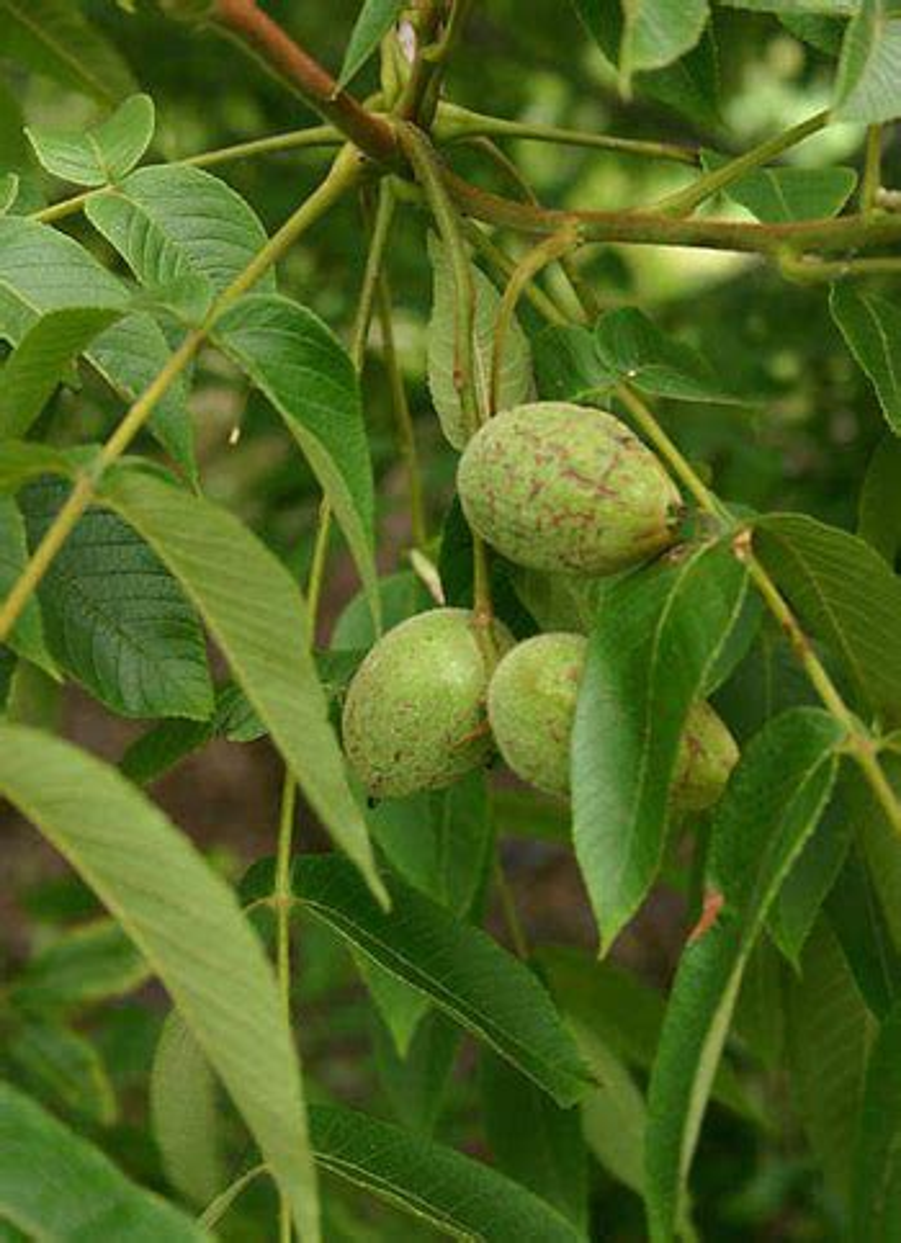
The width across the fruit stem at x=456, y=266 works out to 0.4 centimeters.
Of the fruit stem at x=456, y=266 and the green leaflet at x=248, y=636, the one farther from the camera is the fruit stem.
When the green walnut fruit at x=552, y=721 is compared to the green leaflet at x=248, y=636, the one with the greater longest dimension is the green leaflet.
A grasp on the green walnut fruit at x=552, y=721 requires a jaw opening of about 3.3 centimeters.
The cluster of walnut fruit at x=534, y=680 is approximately 8.8 centimeters in width.
